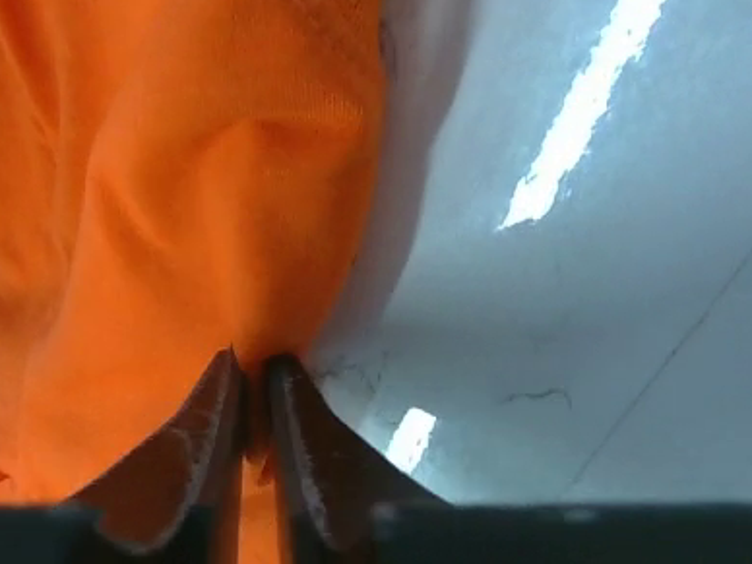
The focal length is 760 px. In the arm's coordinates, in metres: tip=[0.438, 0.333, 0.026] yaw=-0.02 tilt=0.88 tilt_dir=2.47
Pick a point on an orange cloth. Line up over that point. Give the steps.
Orange cloth: at (117, 125)
Spot straight below the gripper: (256, 369)
Gap right in the picture: about -0.024 m
Gap up in the picture: about 0.047 m
Picture right, in the arm's axes = (cos(yaw), sin(yaw)) = (cos(-0.02), sin(-0.02)) = (1.000, -0.020)
Picture up, in the arm's axes = (-sin(yaw), cos(yaw)) = (0.020, 1.000)
Move = gap right * picture right + gap up * picture up = -0.024 * (1.000, -0.020) + 0.047 * (0.020, 1.000) = (-0.023, 0.047) m
Goal = tip + move = (0.438, 0.333) + (-0.023, 0.047) = (0.415, 0.380) m
Distance to move = sqrt((-0.023)^2 + 0.047^2) = 0.052 m
Lined up before the move (within 0.02 m)? 0.052 >= 0.02, so no
